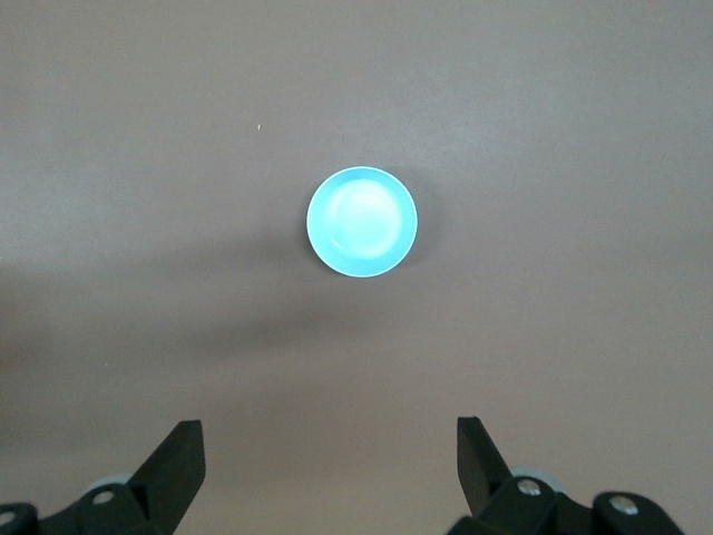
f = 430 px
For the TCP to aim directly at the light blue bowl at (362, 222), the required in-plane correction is 18mm to the right and 74mm up.
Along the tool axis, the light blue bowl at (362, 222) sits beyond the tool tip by 355mm.
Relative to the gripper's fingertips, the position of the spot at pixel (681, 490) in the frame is lower.
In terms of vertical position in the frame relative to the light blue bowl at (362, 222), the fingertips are further down.
